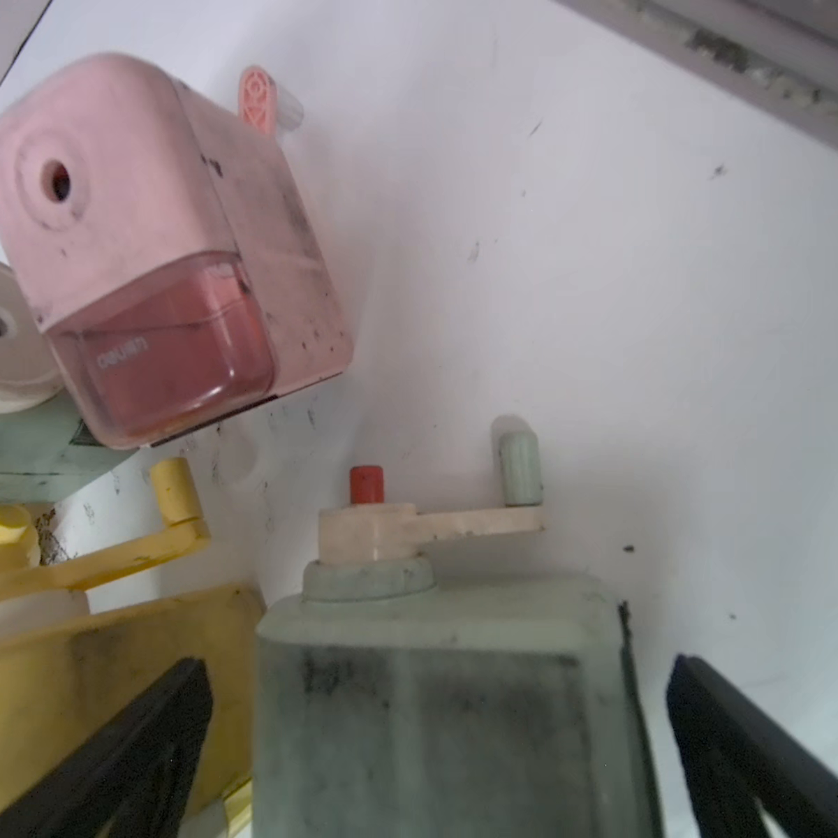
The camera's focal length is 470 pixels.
**Question:** am i left of the yellow sharpener at (12, 681)
Yes or no?
**Answer:** No.

**Question:** Looking at this frame, how far are the fingertips from the green sharpener at (448, 746), in mm?
**Answer:** Roughly 12 mm.

